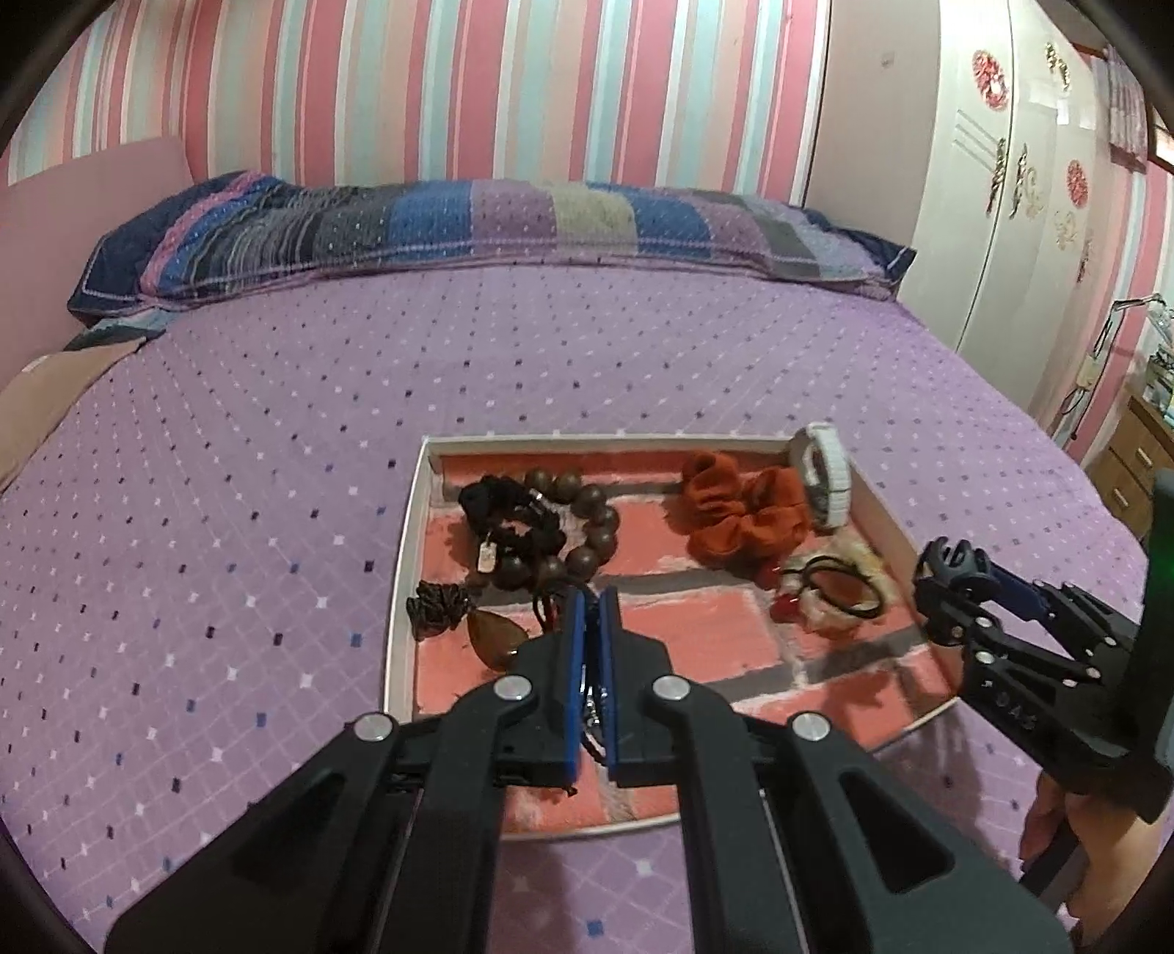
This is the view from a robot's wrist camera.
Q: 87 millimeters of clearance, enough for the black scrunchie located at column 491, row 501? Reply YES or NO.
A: YES
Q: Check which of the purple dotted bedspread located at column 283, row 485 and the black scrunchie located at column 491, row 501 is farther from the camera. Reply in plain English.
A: Of the pair the purple dotted bedspread and the black scrunchie located at column 491, row 501, the one farther out is the purple dotted bedspread.
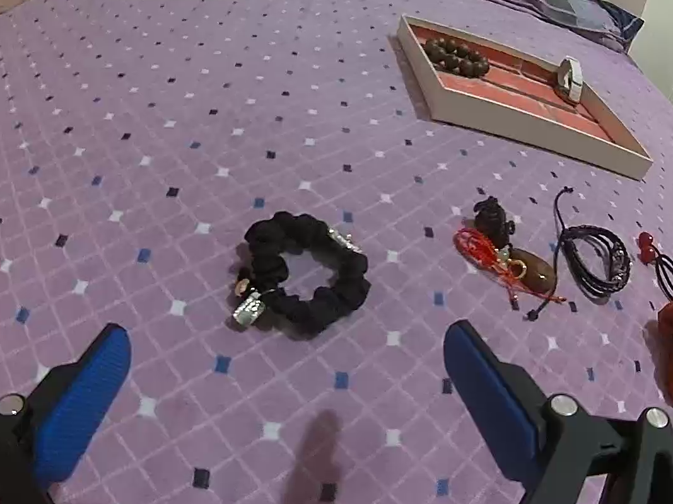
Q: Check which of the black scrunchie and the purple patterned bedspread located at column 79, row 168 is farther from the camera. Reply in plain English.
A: Of the pair the black scrunchie and the purple patterned bedspread located at column 79, row 168, the one farther out is the purple patterned bedspread.
